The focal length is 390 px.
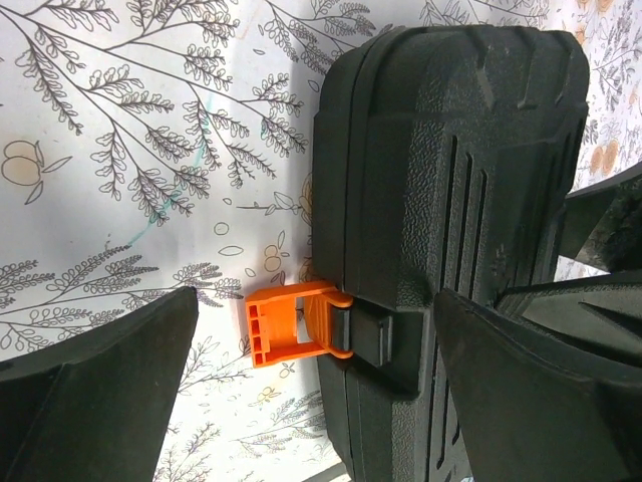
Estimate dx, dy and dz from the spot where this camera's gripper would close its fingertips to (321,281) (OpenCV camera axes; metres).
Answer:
(0.003, -0.002, 0.034)

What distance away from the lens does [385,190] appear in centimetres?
14.6

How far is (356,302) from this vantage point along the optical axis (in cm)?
17.6

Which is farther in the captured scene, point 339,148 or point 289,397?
point 289,397

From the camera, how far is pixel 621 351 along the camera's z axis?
0.175 m

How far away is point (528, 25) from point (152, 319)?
0.968ft

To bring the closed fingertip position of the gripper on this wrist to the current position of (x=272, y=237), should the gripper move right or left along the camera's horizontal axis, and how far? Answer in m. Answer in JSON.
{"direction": "left", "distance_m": 0.020}

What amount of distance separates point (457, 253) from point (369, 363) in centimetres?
6.2

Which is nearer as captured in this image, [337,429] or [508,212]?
[508,212]

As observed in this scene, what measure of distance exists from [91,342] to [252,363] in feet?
0.360

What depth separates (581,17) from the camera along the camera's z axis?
30.4 centimetres

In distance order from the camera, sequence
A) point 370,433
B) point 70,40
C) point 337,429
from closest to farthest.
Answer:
point 70,40 → point 370,433 → point 337,429

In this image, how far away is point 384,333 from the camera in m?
0.166

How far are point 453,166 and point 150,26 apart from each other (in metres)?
0.114

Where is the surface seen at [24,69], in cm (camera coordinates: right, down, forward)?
(-8.7, -5.1, 11.2)

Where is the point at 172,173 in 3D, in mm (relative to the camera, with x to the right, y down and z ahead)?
(-57, -27, 145)

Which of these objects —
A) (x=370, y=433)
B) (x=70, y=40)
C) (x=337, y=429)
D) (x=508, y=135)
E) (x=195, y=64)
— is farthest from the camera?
(x=337, y=429)

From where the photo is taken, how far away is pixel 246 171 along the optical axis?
0.534 ft

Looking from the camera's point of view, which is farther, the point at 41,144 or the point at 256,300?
the point at 256,300

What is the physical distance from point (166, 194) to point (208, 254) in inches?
1.20

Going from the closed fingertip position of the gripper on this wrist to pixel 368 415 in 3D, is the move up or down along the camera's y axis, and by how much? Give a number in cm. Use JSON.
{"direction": "down", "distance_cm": 6.1}

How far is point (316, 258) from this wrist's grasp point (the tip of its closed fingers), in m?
0.040

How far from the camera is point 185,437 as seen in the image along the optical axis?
18.0 cm

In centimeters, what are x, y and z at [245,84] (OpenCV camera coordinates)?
(-3.1, -6.3, 15.3)

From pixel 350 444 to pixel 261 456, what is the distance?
0.166 ft

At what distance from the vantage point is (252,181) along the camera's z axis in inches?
6.54

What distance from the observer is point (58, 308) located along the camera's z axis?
13.3cm
